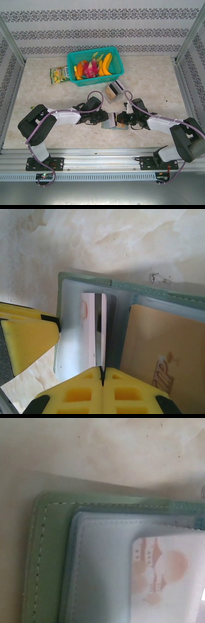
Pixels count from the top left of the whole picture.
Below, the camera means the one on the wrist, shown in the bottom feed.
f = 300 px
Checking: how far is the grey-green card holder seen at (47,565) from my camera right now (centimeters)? 9 cm
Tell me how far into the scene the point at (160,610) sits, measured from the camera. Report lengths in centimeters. 11 cm
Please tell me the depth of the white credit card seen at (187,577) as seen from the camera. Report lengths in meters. 0.11 m
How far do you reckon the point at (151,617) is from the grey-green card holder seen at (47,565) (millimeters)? 46 mm
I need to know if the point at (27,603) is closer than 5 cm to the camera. No
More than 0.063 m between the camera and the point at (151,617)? Yes
